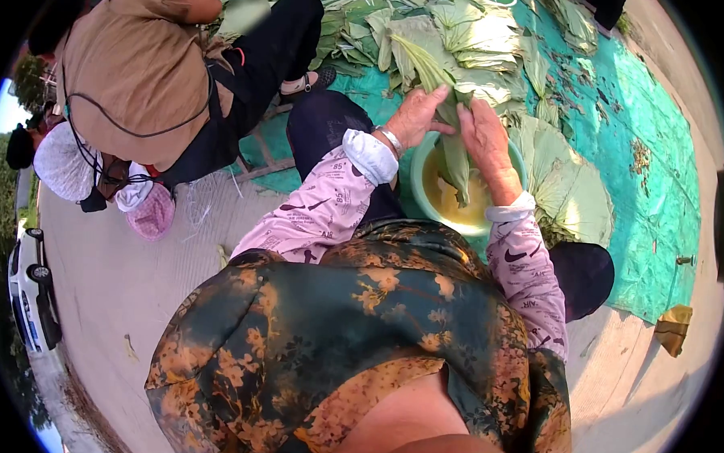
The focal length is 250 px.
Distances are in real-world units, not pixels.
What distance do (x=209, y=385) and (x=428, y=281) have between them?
21.0cm

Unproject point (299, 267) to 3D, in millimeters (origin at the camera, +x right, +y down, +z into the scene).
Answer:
(-54, 35, 207)

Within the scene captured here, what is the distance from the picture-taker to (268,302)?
0.156 meters

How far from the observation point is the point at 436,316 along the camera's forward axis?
0.227 meters

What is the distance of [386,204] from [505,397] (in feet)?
1.125

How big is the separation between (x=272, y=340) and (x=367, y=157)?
239 mm

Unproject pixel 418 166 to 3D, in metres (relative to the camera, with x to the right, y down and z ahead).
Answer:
(0.163, -0.173, 0.692)

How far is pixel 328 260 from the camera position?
29.0cm

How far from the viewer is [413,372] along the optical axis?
154 mm

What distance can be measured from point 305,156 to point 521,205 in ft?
1.065

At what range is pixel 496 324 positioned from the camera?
20.6cm

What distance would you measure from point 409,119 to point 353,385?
312 mm

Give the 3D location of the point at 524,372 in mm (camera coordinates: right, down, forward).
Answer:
(146, 129, 157)

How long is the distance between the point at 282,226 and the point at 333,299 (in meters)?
0.128

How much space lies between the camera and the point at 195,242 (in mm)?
898

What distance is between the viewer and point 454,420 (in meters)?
0.137

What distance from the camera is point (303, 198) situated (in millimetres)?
315

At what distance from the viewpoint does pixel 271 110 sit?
0.737 metres
